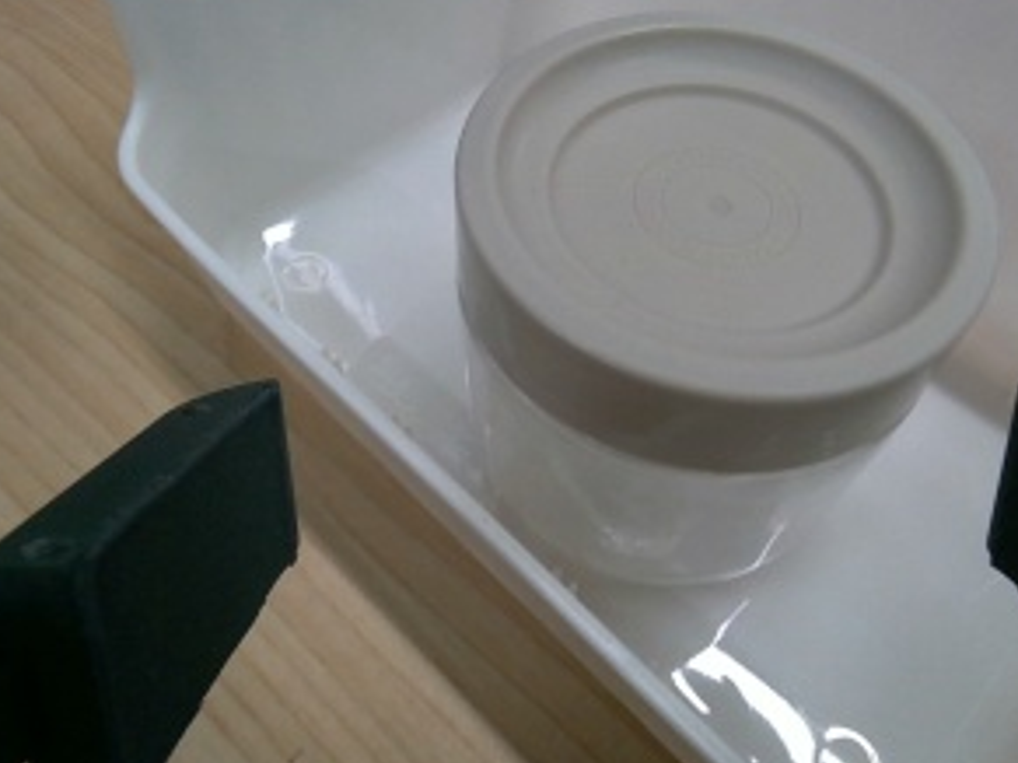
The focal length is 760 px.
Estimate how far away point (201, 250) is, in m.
0.149
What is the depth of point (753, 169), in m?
0.121
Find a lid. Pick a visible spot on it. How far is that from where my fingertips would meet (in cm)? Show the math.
Where the fingertips would meet: at (632, 411), depth ≈ 11.2 cm
Lid: at (725, 201), depth ≈ 11.7 cm
Forward = object depth - fingertip depth = 11.7 - 11.2 = 0.5 cm
Right of the fingertips ≈ 1.5 cm
Down from the fingertips ≈ -3.2 cm
Total distance = √(forward² + right² + down²) = √(0.5² + 1.5² + (-3.2)²) = 3.6 cm
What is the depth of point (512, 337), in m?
0.103
